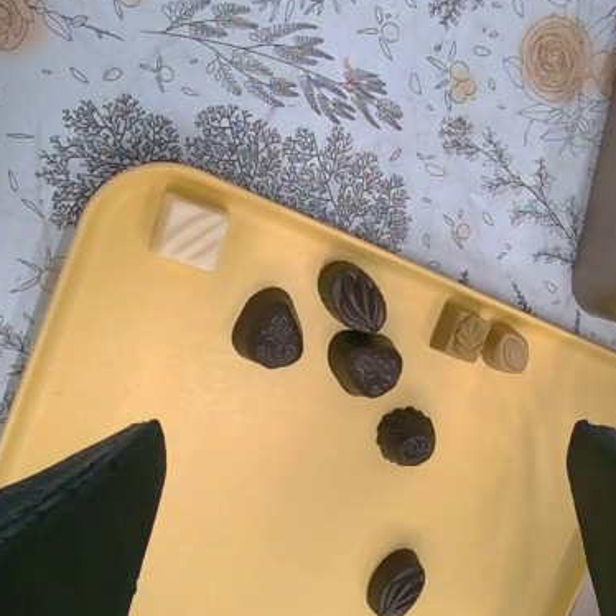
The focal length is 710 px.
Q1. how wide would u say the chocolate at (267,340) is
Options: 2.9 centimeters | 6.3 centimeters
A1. 2.9 centimeters

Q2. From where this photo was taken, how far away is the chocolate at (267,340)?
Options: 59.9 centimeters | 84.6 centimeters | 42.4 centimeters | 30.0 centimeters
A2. 30.0 centimeters

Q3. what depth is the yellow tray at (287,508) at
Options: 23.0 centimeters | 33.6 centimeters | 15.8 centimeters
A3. 33.6 centimeters

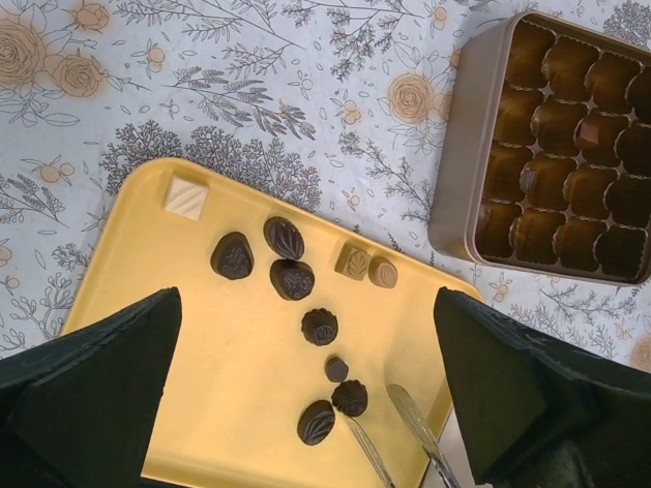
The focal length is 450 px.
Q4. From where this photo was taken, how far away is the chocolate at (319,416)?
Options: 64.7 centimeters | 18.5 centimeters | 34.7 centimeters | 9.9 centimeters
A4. 34.7 centimeters

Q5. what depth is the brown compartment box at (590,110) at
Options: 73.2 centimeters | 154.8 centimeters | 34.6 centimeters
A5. 34.6 centimeters

